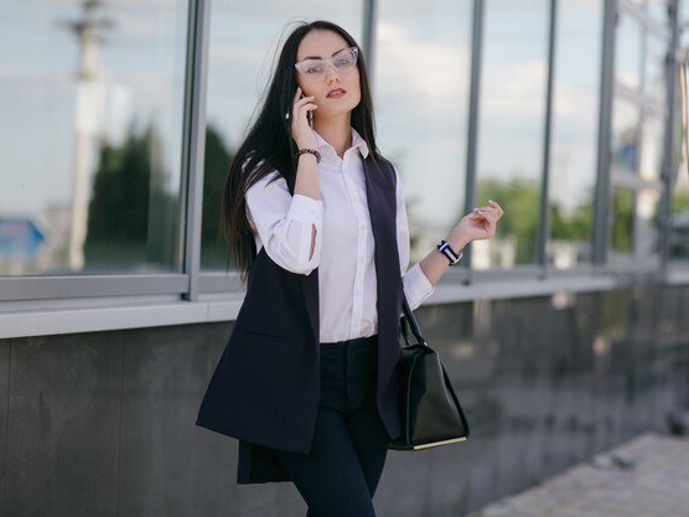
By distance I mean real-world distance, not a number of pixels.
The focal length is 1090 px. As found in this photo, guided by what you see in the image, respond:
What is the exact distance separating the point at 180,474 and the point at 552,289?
362 centimetres

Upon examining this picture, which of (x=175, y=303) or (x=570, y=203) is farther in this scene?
(x=570, y=203)

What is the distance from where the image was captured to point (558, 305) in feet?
22.9

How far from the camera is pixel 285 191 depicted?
105 inches

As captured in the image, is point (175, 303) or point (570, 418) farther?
point (570, 418)

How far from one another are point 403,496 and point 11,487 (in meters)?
2.48

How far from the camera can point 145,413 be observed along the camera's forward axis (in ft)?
11.8

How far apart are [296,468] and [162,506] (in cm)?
116

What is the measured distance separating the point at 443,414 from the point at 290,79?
938 millimetres

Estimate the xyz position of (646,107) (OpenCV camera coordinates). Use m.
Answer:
(2.41, -1.21, 8.73)

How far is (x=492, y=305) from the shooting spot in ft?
20.1

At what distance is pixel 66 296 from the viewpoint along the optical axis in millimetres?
3358

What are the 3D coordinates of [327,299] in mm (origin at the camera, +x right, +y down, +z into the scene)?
(-41, 101, 2693)

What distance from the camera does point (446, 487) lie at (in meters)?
5.63

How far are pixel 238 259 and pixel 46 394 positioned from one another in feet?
2.64

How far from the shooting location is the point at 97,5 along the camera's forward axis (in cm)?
368

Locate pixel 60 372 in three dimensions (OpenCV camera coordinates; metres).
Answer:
(-0.85, 0.34, 3.24)

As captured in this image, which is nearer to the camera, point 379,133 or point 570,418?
point 379,133

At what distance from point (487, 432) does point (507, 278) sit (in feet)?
3.18

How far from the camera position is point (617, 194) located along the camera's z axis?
8.19 meters

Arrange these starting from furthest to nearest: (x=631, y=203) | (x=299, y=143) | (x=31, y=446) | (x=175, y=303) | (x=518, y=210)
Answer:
1. (x=631, y=203)
2. (x=518, y=210)
3. (x=175, y=303)
4. (x=31, y=446)
5. (x=299, y=143)

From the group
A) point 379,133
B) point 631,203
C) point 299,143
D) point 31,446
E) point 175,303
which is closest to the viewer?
point 299,143

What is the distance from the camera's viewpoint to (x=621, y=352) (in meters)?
8.16
